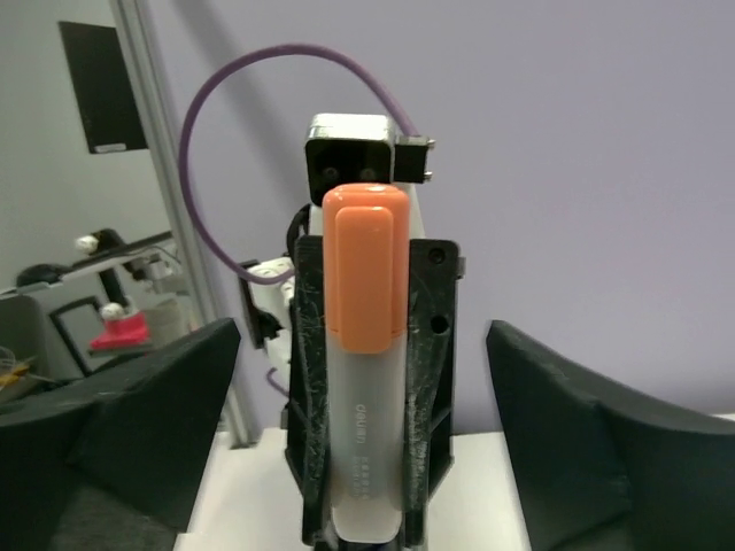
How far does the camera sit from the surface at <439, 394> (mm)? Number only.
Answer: 183
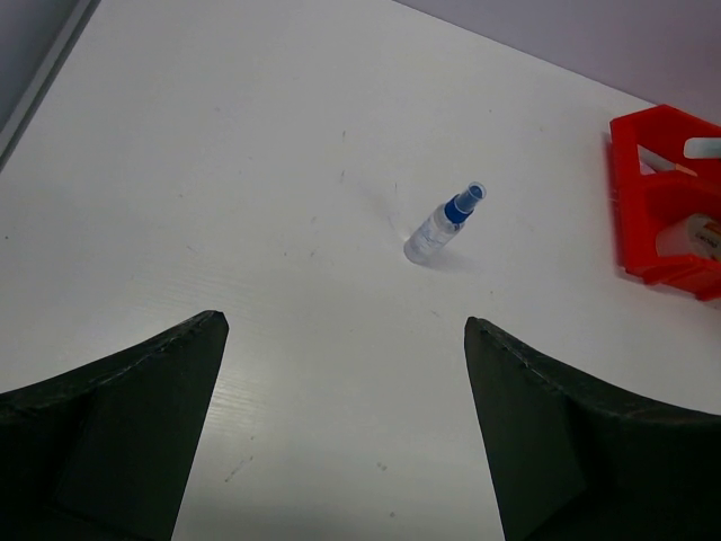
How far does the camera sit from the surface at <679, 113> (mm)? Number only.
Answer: 598
